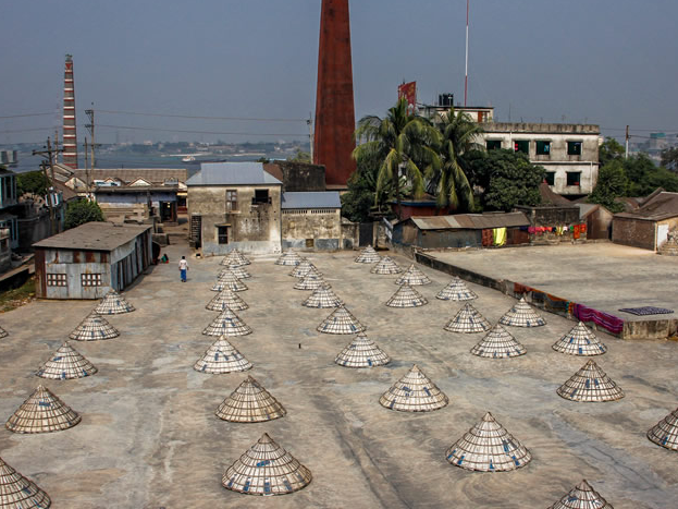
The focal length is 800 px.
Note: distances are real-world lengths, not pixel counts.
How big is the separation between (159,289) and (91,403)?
18299mm

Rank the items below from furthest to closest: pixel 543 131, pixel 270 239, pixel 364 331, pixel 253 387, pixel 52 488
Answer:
pixel 543 131 > pixel 270 239 > pixel 364 331 > pixel 253 387 > pixel 52 488

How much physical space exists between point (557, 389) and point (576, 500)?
383 inches

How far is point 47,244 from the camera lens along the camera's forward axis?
1515 inches

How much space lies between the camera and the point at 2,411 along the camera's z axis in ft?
74.4

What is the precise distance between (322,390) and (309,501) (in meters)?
7.79

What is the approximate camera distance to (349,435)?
20680 mm

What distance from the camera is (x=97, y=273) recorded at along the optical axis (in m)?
38.4

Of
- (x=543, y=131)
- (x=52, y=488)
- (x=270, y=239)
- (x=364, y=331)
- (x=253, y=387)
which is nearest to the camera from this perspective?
(x=52, y=488)

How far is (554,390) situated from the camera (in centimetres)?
2414

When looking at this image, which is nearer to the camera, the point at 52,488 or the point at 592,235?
the point at 52,488

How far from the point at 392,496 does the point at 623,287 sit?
2549 cm

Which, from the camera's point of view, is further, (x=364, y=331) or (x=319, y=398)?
(x=364, y=331)

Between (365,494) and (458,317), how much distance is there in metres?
15.5

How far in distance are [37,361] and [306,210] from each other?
2811 cm

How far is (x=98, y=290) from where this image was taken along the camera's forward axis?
3868cm

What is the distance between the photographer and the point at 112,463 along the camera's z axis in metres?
18.9

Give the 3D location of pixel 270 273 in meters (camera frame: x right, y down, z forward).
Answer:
(-3.93, 1.05, 46.24)

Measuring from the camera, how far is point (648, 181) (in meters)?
73.9

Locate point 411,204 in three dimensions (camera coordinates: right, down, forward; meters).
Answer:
(5.35, -3.67, 58.50)

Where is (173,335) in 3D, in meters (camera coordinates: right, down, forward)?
(-6.46, 3.14, 31.58)

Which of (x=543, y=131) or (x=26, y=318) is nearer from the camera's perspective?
(x=26, y=318)

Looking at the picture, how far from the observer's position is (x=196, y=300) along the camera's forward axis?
3852cm
